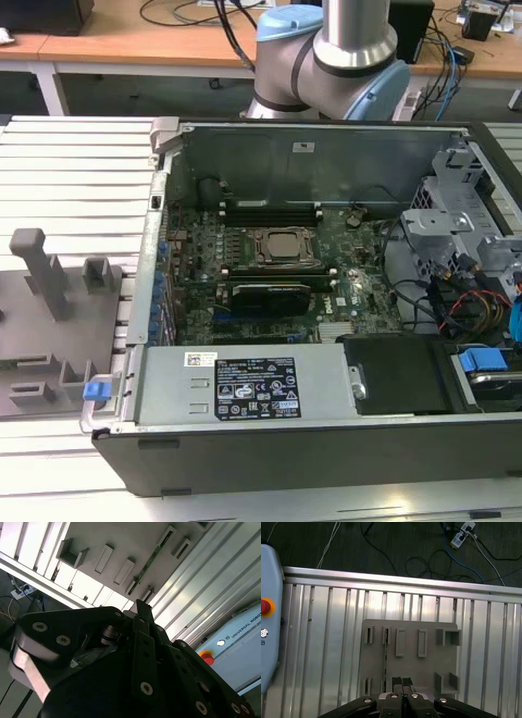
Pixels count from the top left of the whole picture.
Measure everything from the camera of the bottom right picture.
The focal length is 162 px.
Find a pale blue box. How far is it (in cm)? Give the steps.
Pixel: (269, 582)
Edges: (272, 547), (272, 674)
Size in pixels = 674 - 547 = 127 px
Real size: about 24.9 cm
Depth = focal length * real size / size in pixels = 162 * 24.9 / 127 = 31.8 cm
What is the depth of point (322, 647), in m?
0.35
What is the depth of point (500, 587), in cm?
36.8
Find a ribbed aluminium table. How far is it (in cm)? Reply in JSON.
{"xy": [322, 657], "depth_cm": 35.0}
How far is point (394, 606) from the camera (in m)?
0.36
